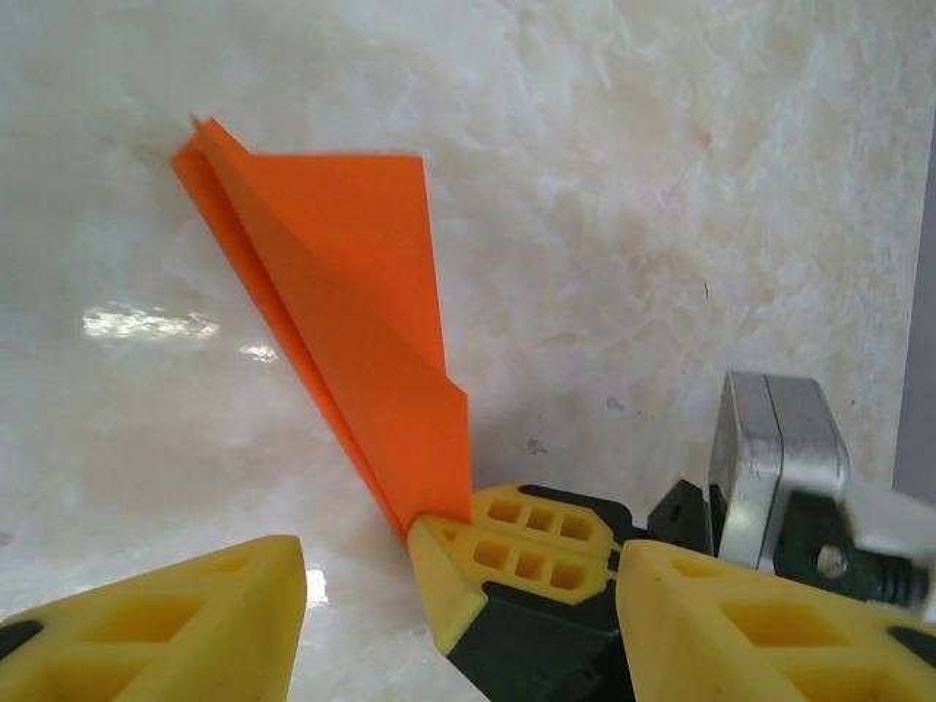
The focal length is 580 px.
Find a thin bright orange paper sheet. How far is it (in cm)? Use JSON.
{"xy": [326, 237], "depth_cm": 16.9}
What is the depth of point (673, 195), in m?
0.289
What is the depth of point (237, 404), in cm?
16.6
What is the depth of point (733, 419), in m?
0.133
